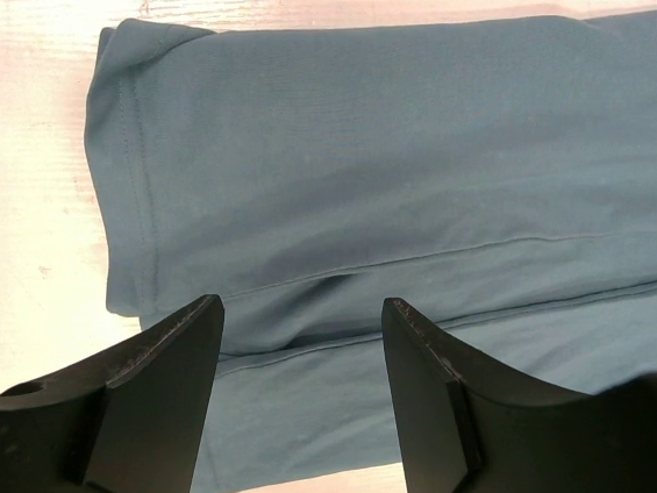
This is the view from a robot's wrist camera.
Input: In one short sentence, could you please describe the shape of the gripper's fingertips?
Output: The fingertips are tapered, narrowing towards their ends.
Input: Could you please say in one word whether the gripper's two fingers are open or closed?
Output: Open
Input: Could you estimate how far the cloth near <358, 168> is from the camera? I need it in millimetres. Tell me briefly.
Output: Roughly 229 millimeters.
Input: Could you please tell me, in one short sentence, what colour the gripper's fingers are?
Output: The gripper's fingers are black.
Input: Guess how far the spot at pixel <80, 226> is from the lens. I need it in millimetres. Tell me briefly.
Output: Roughly 214 millimeters.
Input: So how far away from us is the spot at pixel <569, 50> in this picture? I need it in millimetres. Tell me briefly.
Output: Approximately 228 millimeters.
